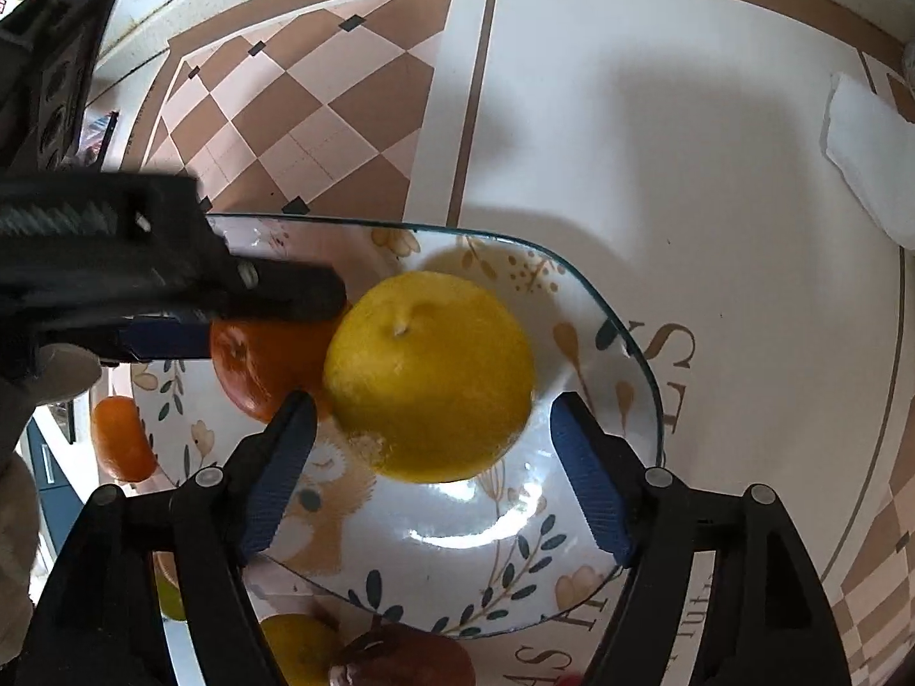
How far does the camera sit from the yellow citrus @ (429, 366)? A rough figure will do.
9 cm

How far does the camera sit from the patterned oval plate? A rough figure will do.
13 cm

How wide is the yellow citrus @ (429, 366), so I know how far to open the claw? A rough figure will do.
6 cm

